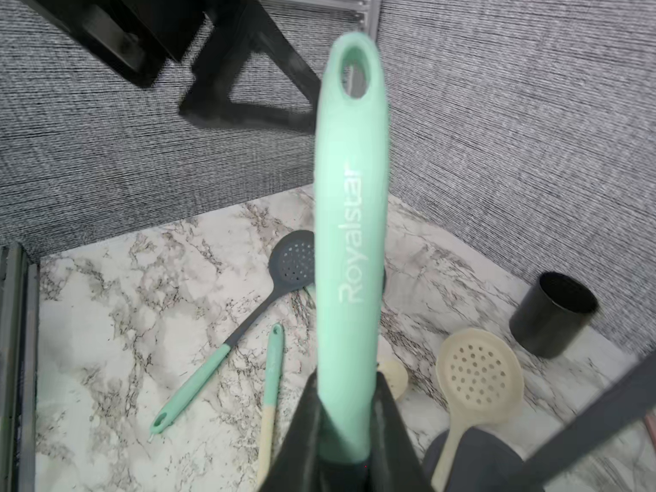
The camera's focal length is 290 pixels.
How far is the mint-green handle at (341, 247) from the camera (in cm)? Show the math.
True size: about 1.5 cm
Edge pixels: (315, 247), (383, 248)
Apparent size = sqrt((383 - 315)^2 + (248 - 247)^2) = 68 px
Distance = focal length * true size / apparent size = 290 * 1.5 / 68 = 6.4 cm
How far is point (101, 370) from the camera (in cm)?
35.9
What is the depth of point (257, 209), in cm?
67.4
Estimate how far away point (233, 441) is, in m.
0.318
